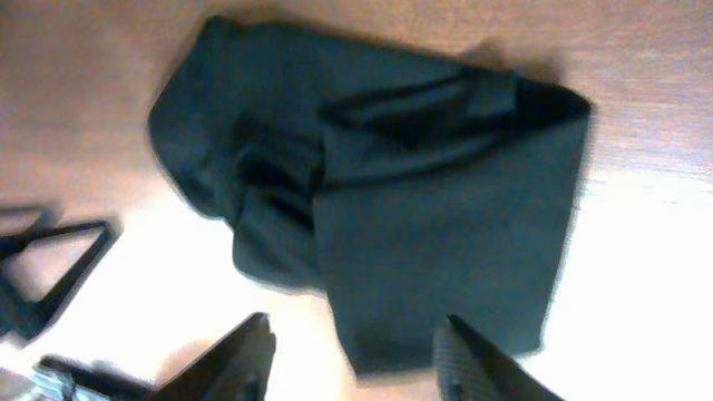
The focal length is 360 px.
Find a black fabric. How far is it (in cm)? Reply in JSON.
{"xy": [380, 159], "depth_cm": 23.1}
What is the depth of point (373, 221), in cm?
23.7
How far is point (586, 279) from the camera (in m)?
0.242
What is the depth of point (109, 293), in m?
0.438
